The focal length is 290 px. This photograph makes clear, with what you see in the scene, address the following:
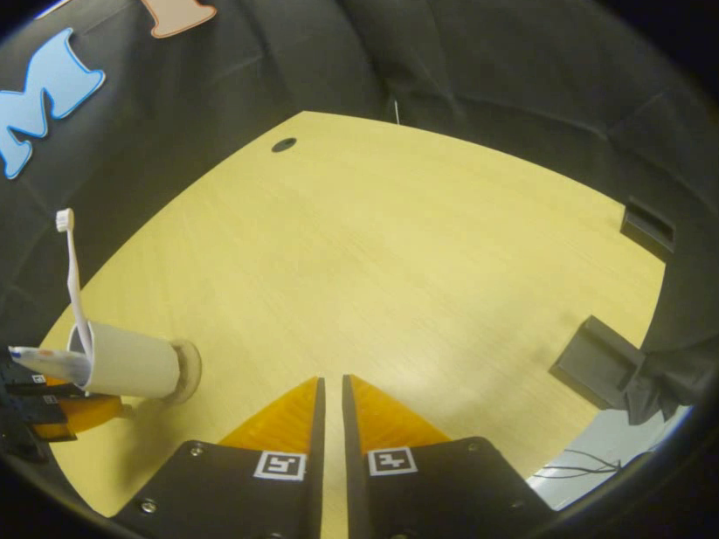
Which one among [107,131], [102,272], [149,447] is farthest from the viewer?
[102,272]

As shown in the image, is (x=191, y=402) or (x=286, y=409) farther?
(x=191, y=402)

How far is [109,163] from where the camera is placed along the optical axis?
39.2 cm

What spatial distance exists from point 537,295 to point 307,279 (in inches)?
8.06

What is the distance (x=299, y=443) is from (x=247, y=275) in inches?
10.06

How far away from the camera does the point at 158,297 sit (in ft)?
1.104

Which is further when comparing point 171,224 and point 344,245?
point 171,224

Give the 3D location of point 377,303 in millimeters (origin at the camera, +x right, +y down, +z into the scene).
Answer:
(16, 31, 234)

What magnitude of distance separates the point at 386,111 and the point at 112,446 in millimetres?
1091

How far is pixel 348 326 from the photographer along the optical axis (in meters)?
0.228

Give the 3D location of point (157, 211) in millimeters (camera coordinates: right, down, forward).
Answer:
(-470, -164, 548)

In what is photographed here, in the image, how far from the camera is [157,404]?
0.221 meters

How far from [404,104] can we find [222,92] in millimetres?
469

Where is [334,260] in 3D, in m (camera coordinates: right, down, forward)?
(-0.024, -0.010, 0.278)

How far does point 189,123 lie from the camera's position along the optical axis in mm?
472

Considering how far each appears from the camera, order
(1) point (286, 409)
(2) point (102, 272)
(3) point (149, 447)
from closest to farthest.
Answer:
(1) point (286, 409)
(3) point (149, 447)
(2) point (102, 272)

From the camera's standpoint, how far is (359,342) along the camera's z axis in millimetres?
216

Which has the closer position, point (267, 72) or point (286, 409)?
point (286, 409)

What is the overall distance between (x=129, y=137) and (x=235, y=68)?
28.8 cm

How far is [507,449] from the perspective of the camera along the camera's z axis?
129 mm

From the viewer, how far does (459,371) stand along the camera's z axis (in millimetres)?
177

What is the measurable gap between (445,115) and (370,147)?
0.340 meters

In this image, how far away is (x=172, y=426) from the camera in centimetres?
20.1
